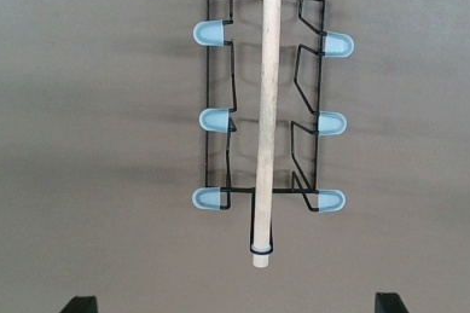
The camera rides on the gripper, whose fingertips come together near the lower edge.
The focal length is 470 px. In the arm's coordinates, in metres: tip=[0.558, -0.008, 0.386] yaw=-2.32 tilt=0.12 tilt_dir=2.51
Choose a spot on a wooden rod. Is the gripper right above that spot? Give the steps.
Wooden rod: pixel (262, 112)
Going straight down, the gripper lands at: (254, 109)
Gap right in the picture ≈ 0.009 m
Gap up in the picture ≈ 0.027 m
Picture right, in the arm's axes = (cos(yaw), sin(yaw)) = (cos(-2.32), sin(-2.32)) = (-0.681, -0.732)
Picture up, in the arm's axes = (-sin(yaw), cos(yaw)) = (0.732, -0.681)
Move = gap right × picture right + gap up × picture up = 0.009 × (-0.681, -0.732) + 0.027 × (0.732, -0.681) = (0.014, -0.025) m
Goal = tip + move = (0.558, -0.008) + (0.014, -0.025) = (0.572, -0.033) m
Length of the move = √(0.014² + (-0.025)²) = 0.029 m
Lined up (within 0.02 m)? 0.029 ≥ 0.02, so no
